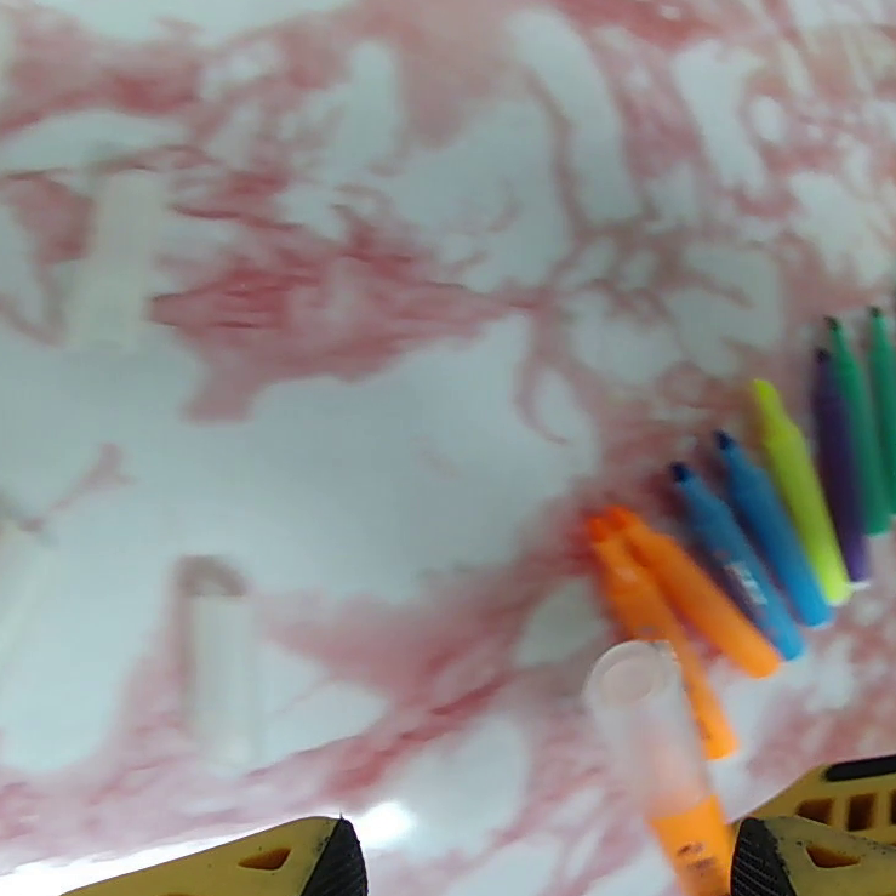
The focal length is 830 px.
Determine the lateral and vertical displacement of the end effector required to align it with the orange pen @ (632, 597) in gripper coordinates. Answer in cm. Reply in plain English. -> To center the orange pen @ (632, 597) on the tool axis, the gripper moves 3.9 cm to the right and 7.3 cm down.
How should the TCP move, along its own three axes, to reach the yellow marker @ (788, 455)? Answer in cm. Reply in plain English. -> Go 11.5 cm to the right, 6.8 cm down and 22.6 cm forward.
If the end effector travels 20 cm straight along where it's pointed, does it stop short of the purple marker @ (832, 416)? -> Yep.
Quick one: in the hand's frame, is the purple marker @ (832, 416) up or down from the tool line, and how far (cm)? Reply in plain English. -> For the arm to point straight at the purple marker @ (832, 416), its up/down shift in the gripper's frame is 7.0 cm down.
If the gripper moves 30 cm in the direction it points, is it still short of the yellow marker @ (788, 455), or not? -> Nope.
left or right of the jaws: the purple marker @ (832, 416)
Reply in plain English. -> I'd say right.
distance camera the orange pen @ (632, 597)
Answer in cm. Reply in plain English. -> 25.5 cm.
